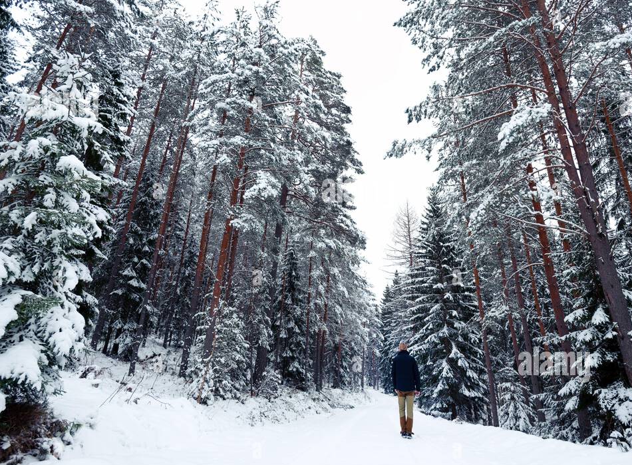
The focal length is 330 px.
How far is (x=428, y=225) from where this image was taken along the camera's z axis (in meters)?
25.1

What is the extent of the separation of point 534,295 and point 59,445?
57.7ft

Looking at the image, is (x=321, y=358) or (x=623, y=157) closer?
(x=623, y=157)

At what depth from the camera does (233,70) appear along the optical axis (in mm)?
14600

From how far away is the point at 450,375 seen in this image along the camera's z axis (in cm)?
1914

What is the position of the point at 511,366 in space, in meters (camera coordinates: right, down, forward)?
(13.36, 9.07, 21.26)

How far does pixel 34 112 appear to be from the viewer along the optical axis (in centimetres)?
593

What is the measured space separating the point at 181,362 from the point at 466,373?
16075 mm

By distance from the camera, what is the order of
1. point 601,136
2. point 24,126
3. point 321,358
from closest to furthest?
point 24,126
point 601,136
point 321,358

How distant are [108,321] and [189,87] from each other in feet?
51.1

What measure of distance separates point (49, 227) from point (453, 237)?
20137mm

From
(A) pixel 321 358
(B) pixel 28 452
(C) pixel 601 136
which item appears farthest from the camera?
(A) pixel 321 358

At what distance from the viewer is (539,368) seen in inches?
614

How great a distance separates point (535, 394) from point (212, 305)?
632 inches

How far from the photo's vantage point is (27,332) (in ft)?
16.7

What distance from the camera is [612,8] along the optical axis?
25.2ft

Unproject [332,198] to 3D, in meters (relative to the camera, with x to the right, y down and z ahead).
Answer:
(1.11, -2.00, 19.35)

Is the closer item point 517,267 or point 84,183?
point 84,183

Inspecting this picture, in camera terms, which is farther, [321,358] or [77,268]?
[321,358]

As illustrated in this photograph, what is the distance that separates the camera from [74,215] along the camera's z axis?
5499 millimetres

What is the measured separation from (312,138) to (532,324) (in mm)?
19699

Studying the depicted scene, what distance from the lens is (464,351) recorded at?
20.3m

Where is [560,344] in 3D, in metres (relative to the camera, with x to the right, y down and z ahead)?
(8.56, 3.90, 10.67)
